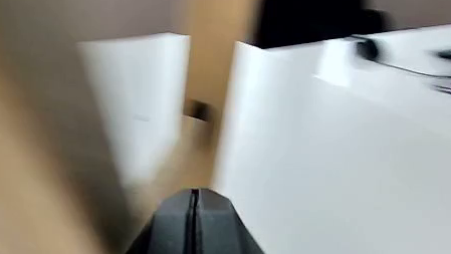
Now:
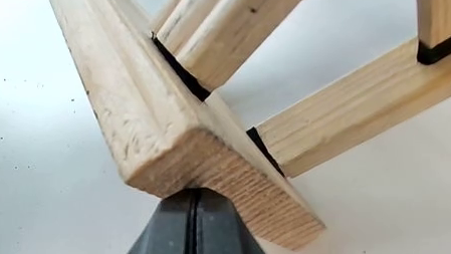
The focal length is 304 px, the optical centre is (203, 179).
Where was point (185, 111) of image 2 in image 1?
moved
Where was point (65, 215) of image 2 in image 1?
out of view
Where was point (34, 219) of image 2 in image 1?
out of view
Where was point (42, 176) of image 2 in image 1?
out of view
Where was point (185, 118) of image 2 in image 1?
moved
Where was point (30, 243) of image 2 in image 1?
out of view
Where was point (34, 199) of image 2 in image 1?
out of view
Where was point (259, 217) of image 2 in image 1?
out of view
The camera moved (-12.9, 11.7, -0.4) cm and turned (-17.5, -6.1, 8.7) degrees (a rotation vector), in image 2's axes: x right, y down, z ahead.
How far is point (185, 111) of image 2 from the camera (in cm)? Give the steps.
Match in image 1: it moved, so can't triangulate
Estimated depth ≈ 7.6 cm
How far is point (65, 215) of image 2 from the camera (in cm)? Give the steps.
Match in image 1: out of view, so can't triangulate
Estimated depth ≈ 23.1 cm
